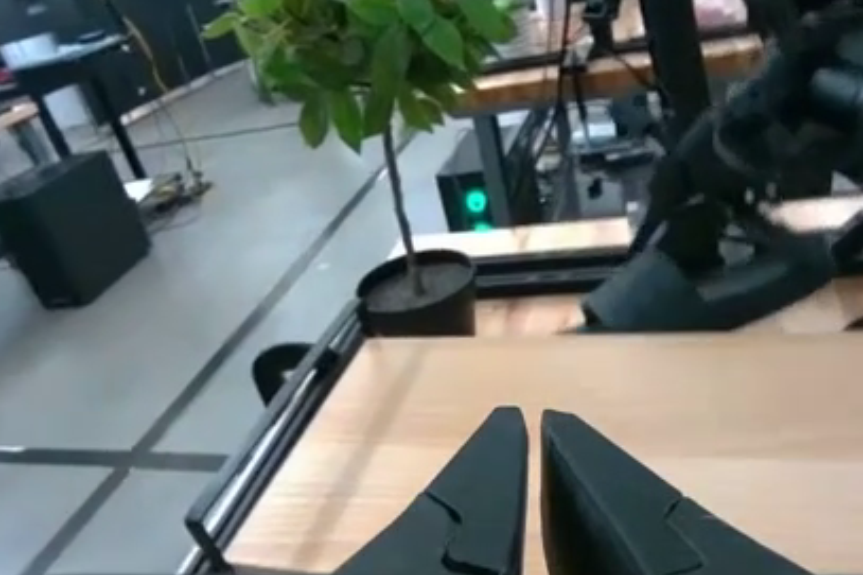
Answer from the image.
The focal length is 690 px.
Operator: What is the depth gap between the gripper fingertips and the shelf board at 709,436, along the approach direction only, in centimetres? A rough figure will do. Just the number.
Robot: 22
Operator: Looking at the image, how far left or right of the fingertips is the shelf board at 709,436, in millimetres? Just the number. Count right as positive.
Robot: 108
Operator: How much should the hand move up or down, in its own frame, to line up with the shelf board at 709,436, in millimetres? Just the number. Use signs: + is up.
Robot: -120
